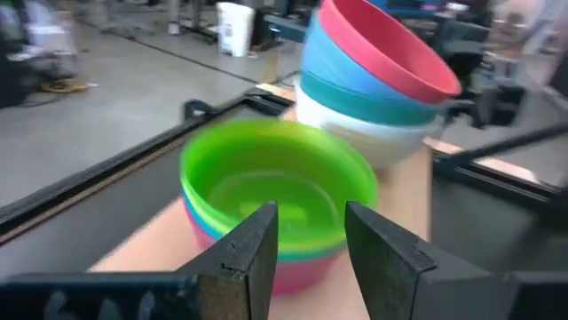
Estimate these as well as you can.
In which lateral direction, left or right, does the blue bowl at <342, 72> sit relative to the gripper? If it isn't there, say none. Right
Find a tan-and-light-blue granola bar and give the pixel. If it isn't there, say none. none
